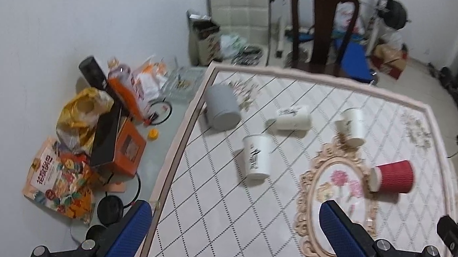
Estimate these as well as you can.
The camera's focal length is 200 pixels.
[request] If a pan meant to centre the orange box located at (129, 146) went the wrong way, which edge of the view would the orange box located at (129, 146) drift toward, right or left? Return JSON.
[reply] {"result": "left"}
[request] If the photo is cropped starting at the upper edge, would the white paper cup located at (257, 156) be removed before the grey cup located at (222, 111)? Return JSON.
[reply] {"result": "no"}
